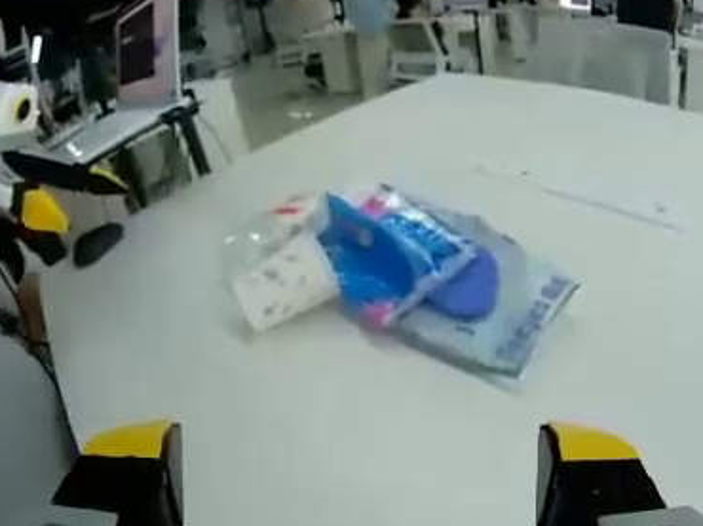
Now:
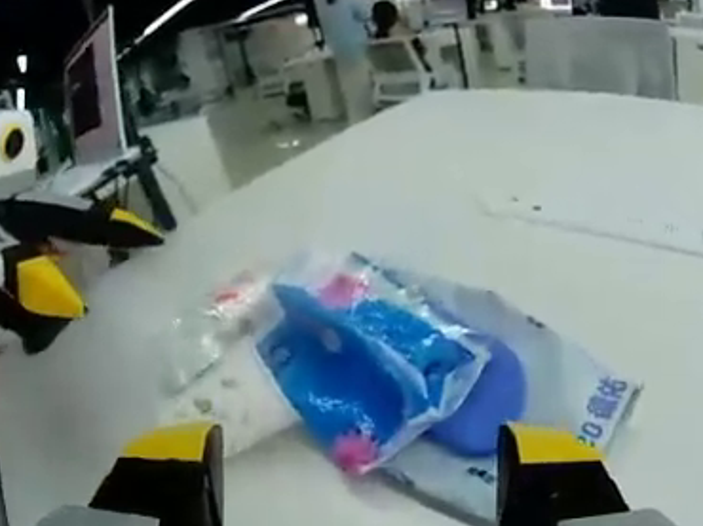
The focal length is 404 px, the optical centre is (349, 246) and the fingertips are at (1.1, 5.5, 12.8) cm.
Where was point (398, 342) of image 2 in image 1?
[413, 238]
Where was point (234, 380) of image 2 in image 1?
[297, 257]
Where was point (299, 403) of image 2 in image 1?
[339, 278]
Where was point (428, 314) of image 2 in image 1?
[434, 225]
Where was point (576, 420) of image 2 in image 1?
[531, 299]
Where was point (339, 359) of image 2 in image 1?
[368, 251]
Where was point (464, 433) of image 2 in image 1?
[453, 301]
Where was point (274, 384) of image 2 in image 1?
[326, 261]
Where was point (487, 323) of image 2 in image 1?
[474, 236]
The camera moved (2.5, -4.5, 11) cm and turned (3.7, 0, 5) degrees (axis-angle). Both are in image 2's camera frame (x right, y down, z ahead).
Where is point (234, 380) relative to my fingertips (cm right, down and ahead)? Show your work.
Same point in image 1: (297, 257)
Lens distortion: too large to triangulate
Depth ≈ 22.2 cm
Right of the camera ≈ -6.8 cm
Down from the camera ≈ 7.9 cm
Offset = (right, down, depth) − fingertips = (-6.8, 7.9, 22.2) − (1.1, 5.5, 12.8) = (-7.9, 2.4, 9.4) cm
Would closing now pinch that exact spot? no
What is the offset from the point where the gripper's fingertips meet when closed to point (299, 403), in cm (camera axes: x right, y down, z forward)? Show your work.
Same point in image 1: (339, 278)
Lens distortion: too large to triangulate
Depth ≈ 23.5 cm
Right of the camera ≈ -3.1 cm
Down from the camera ≈ 9.7 cm
Offset = (right, down, depth) − fingertips = (-3.1, 9.7, 23.5) − (1.1, 5.5, 12.8) = (-4.2, 4.2, 10.7) cm
Would closing now pinch that exact spot? no
